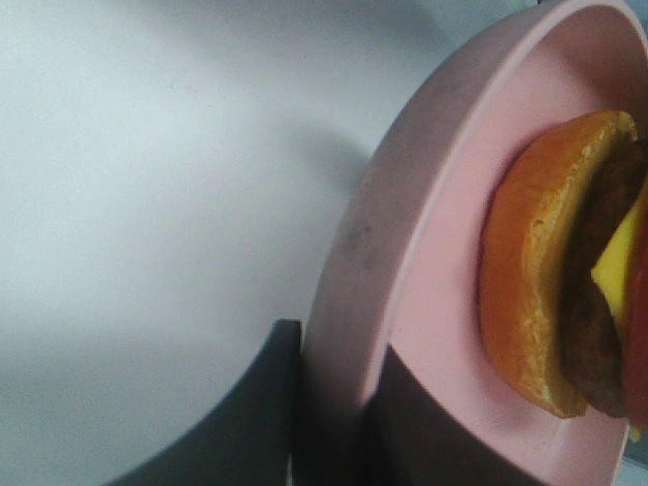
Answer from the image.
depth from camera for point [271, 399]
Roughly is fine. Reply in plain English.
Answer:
From the look of it, point [271, 399] is 0.08 m from the camera.
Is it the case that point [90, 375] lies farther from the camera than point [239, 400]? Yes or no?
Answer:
yes
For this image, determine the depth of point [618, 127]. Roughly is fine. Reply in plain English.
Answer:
In camera coordinates, point [618, 127] has a depth of 0.15 m.
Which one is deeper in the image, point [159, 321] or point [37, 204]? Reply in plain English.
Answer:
Between point [37, 204] and point [159, 321], the greater distance from the camera belongs to point [159, 321].
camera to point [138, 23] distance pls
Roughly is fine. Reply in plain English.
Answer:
The picture puts point [138, 23] at a depth of 0.19 m.
